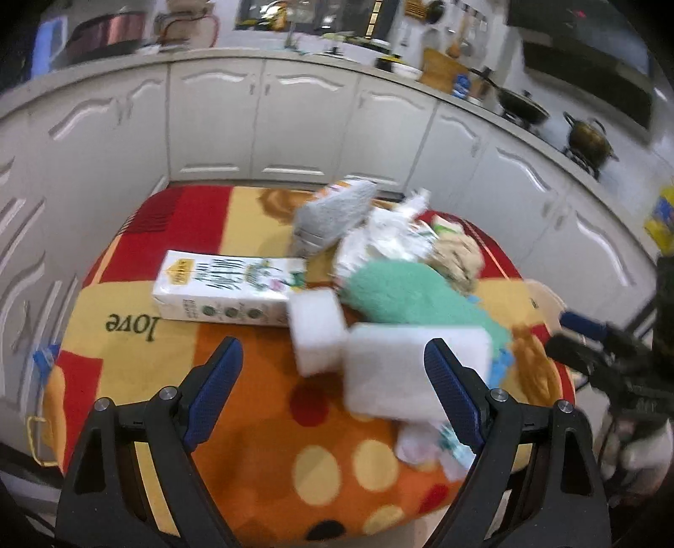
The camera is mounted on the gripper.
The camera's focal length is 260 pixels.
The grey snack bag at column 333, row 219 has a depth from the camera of 217 millimeters.
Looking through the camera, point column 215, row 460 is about 121 millimeters away.
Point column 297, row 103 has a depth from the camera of 1025 millimeters.
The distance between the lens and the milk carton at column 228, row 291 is 175 millimeters.
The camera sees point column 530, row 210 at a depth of 719 millimeters.
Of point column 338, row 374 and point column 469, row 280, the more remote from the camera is point column 469, row 280.
